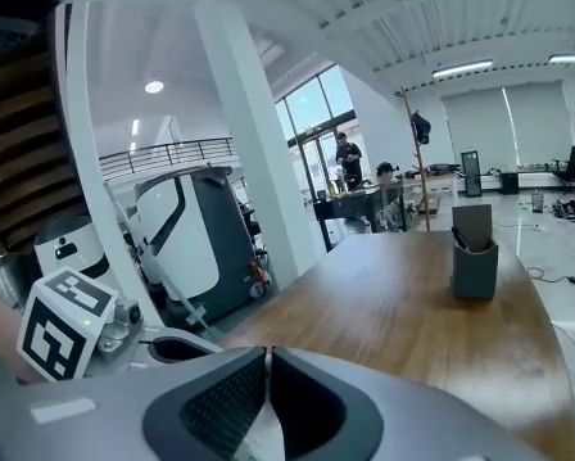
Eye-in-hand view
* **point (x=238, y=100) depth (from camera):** 98 cm
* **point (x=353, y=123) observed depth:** 556 cm
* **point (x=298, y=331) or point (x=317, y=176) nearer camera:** point (x=298, y=331)
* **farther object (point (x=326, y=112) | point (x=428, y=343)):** point (x=326, y=112)
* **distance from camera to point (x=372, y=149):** 531 cm
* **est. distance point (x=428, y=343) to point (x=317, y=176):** 702 cm
